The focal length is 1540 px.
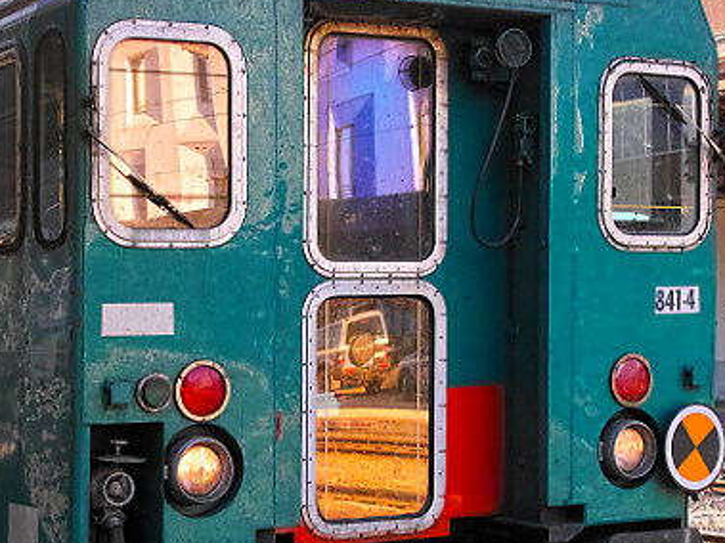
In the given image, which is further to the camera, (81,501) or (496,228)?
(496,228)

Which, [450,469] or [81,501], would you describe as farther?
[450,469]

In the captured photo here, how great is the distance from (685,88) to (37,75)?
254cm

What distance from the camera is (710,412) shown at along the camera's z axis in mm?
5798

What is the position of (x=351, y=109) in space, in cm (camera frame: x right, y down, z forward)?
(-4, -57, 543)

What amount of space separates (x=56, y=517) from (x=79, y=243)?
2.77ft

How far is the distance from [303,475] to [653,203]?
176 cm

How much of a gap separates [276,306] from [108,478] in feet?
2.69

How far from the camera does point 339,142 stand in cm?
538

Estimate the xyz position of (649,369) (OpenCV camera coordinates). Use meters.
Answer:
(1.06, 0.37, 5.78)

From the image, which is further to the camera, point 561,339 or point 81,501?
point 561,339

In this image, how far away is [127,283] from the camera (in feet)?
15.6

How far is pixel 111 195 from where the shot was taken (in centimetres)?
474

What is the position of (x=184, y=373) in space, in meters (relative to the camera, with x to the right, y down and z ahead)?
(-0.56, 0.32, 4.83)

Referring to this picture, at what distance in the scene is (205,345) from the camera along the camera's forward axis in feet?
16.0

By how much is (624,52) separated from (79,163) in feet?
7.20

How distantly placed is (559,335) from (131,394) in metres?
1.66

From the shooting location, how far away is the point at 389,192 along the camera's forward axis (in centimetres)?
547

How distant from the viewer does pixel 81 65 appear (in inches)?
184

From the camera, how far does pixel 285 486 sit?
506 centimetres

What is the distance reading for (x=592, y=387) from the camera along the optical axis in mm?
5630
